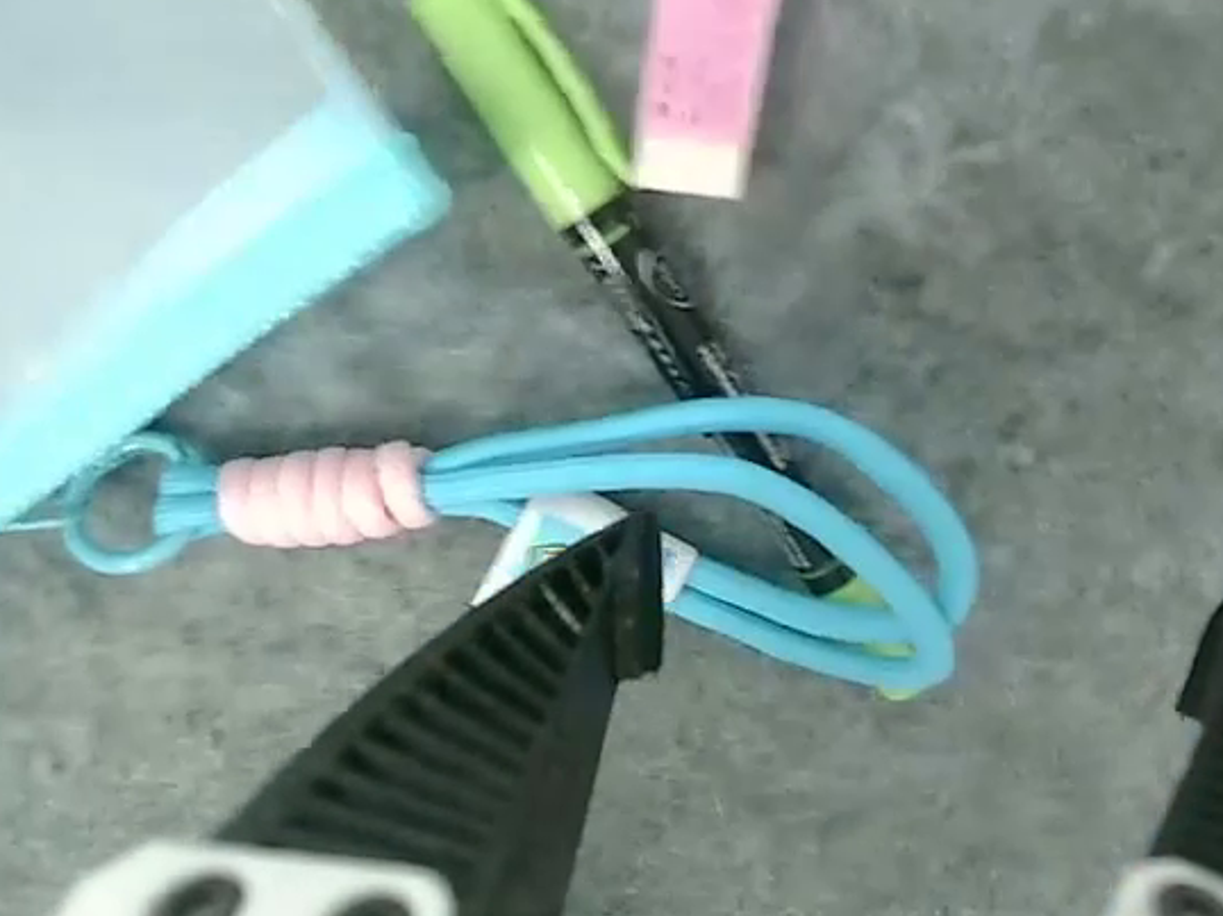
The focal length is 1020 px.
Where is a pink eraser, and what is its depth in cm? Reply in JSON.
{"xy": [717, 10], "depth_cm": 13.8}
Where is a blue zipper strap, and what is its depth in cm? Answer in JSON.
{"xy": [717, 473], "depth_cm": 14.9}
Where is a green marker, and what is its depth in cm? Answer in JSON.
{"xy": [555, 137], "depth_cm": 14.5}
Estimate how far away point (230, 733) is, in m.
0.176
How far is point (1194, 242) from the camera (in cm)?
16.3
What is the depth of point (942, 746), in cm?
18.4
